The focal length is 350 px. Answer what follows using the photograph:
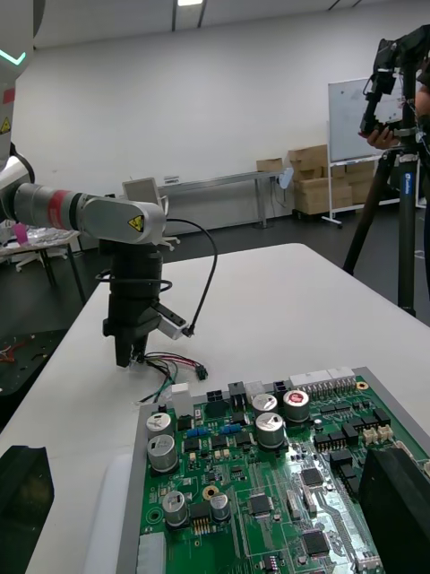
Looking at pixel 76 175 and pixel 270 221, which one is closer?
pixel 76 175

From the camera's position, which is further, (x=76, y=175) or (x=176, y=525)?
(x=76, y=175)

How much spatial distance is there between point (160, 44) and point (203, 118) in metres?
1.073

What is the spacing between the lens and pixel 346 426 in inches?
8.98

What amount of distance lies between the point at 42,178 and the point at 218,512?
5607 millimetres

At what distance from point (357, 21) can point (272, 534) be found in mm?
6256

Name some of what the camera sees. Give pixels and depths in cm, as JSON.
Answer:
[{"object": "harness", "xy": [169, 364], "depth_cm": 62.2}, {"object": "board", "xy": [269, 484], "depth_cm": 20.6}]

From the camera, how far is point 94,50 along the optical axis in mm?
4601

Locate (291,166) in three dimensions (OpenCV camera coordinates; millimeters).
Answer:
(1193, -1777, 5137)

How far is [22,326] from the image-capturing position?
9.823 feet

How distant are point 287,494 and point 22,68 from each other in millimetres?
425

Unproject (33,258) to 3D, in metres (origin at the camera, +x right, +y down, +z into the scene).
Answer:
(-2.629, -0.435, 5.223)

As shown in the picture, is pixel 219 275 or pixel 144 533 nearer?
pixel 144 533

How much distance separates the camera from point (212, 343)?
67.4 centimetres

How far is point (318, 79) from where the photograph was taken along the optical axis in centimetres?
491.6

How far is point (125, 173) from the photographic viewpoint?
16.574 ft

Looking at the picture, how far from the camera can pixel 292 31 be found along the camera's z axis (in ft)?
15.509

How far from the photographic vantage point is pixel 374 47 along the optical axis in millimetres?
4860
